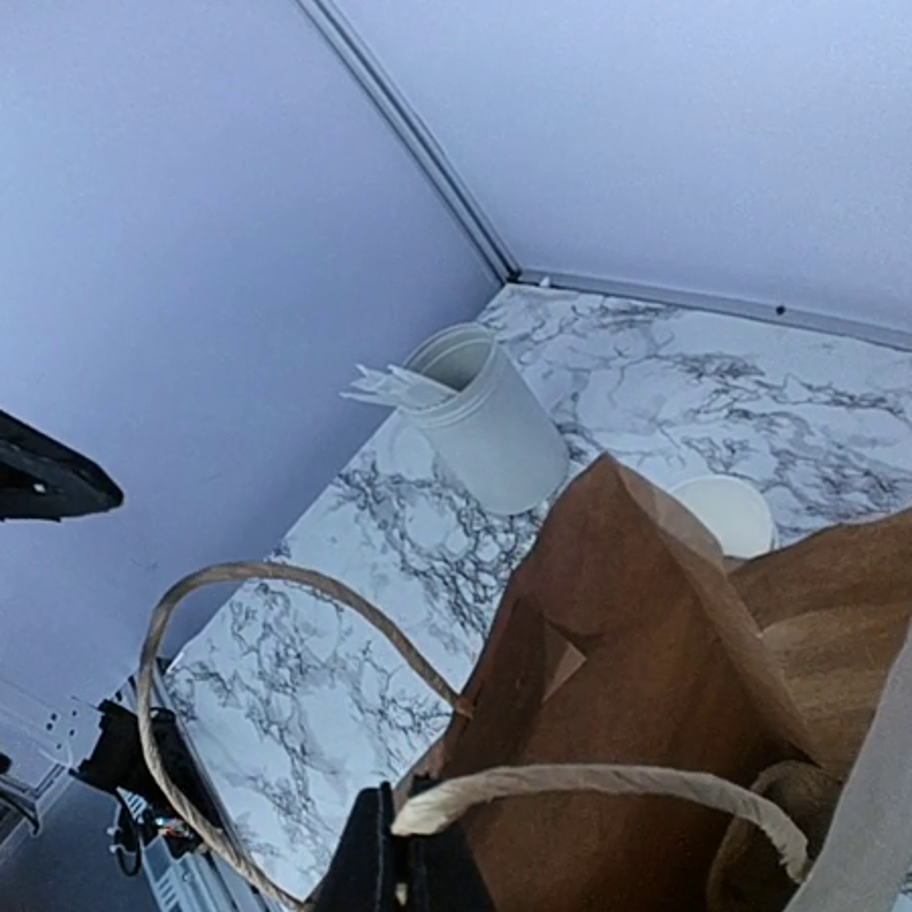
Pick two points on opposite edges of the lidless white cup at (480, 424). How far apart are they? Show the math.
Actual span ≈ 9.8 cm
Endpoints: (440, 458), (526, 387)
Apparent span = √((526 − 440)² + (458 − 387)²) = 112 px
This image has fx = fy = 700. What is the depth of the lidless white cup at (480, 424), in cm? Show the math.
Depth = focal length × actual span ÷ apparent span = 700 × 9.8 ÷ 112 = 61.3 cm
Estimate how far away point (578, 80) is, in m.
0.59
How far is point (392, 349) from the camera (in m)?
0.93
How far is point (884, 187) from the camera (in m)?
0.43
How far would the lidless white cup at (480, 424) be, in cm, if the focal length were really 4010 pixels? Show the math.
Depth = focal length × actual span ÷ apparent span = 4010 × 9.8 ÷ 112 = 350.9 cm
